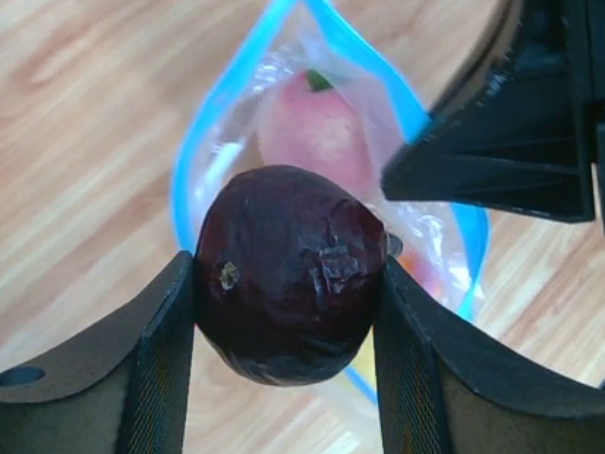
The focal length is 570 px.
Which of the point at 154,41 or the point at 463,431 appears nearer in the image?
the point at 463,431

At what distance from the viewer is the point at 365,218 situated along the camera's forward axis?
135 millimetres

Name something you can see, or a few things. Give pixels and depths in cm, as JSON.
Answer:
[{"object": "dark purple fruit", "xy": [289, 277], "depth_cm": 12.5}]

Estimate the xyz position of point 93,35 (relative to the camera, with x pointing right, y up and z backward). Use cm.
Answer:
(-11.7, 10.7, -31.1)

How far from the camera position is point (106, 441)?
0.233 ft

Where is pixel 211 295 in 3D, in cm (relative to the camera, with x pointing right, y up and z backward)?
(-2.1, -1.5, -13.1)

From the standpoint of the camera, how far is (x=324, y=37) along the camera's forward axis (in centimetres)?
20.2

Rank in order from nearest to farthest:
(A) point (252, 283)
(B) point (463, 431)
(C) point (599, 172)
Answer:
(B) point (463, 431) → (A) point (252, 283) → (C) point (599, 172)

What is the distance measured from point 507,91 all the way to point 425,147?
0.132 feet

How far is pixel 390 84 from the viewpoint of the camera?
0.208 metres

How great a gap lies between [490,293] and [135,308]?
11.22 inches

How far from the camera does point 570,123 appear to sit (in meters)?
0.182

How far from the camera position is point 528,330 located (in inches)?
13.97

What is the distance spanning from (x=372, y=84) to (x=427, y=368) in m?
0.143

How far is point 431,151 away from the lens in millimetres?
209

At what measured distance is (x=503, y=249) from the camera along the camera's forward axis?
35.6 centimetres

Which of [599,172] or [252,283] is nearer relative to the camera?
[252,283]

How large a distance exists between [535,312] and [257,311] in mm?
280
